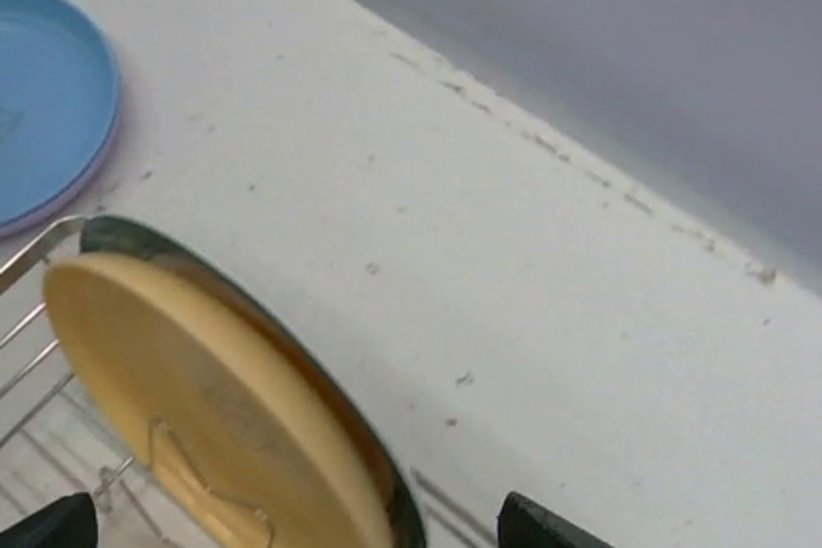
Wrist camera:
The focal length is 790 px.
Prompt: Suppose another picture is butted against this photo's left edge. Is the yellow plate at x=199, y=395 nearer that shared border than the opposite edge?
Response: Yes.

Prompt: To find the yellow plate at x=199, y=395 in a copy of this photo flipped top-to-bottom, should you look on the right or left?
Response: Left.

